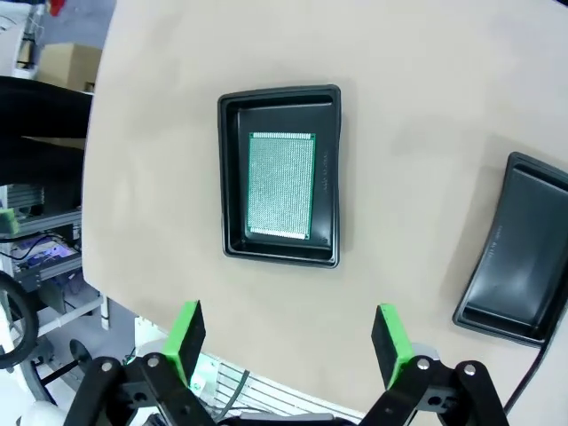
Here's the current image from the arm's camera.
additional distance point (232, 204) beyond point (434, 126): 7.1cm
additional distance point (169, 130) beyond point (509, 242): 11.4cm
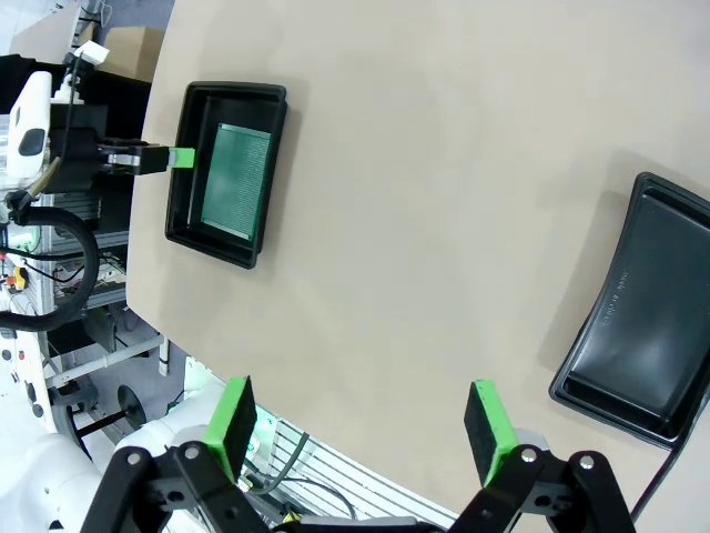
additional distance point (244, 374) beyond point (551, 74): 21.2cm
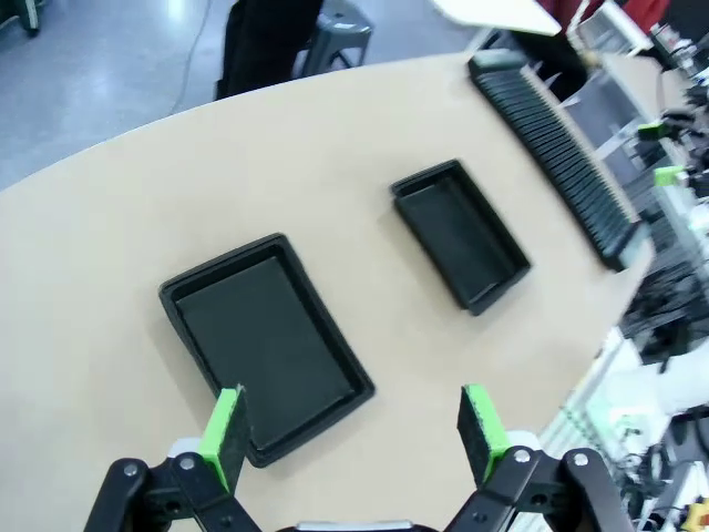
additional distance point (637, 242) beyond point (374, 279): 19.0cm
